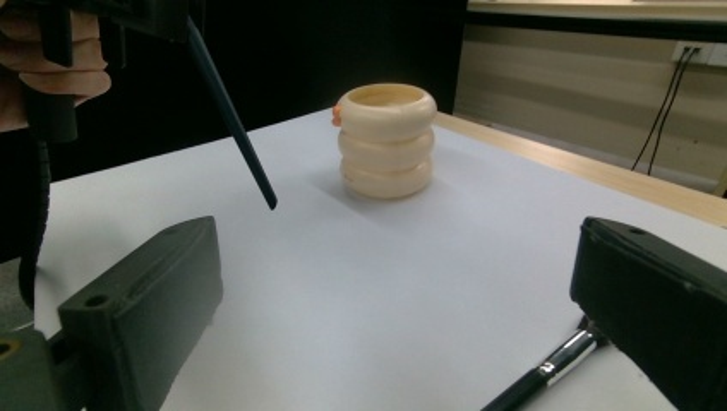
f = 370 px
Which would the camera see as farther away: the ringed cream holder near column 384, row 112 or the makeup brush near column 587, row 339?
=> The ringed cream holder sits farther back.
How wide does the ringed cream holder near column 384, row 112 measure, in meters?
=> Looks like 0.095 m.
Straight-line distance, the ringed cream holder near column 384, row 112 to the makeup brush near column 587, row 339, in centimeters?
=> 23.4 cm
